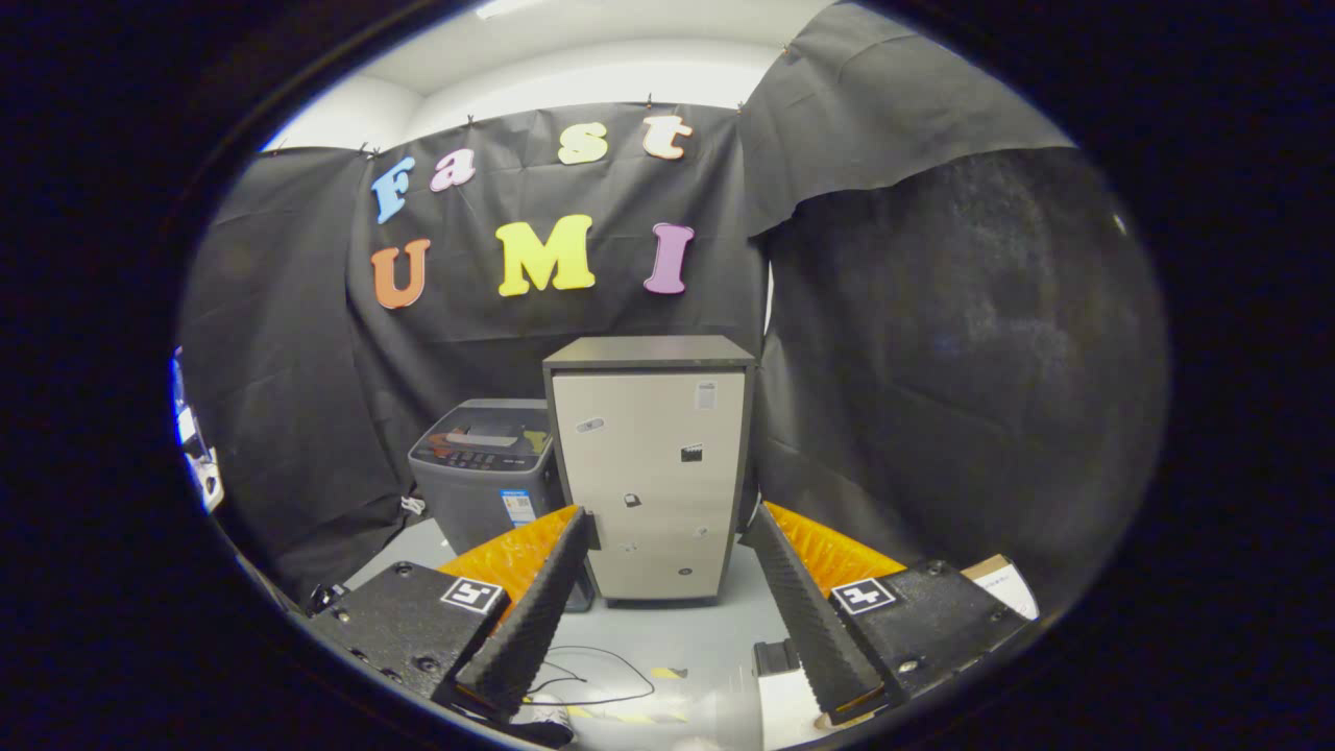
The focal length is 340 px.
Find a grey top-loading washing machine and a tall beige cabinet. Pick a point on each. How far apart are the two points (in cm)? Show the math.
Grey top-loading washing machine: pixel (482, 475), depth ~ 63.1 cm
Tall beige cabinet: pixel (650, 475), depth ~ 65.9 cm
Difference in the image plane ~ 36.6 cm
Depth difference = 65.9 - 63.1 = 2.8 cm
Straight-line distance = sqrt(difference in the image plane**2 + depth difference**2) = sqrt(36.6**2 + 2.8**2) = 36.7 cm
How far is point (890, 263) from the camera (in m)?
0.521
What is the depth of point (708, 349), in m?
0.669
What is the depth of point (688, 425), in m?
0.619
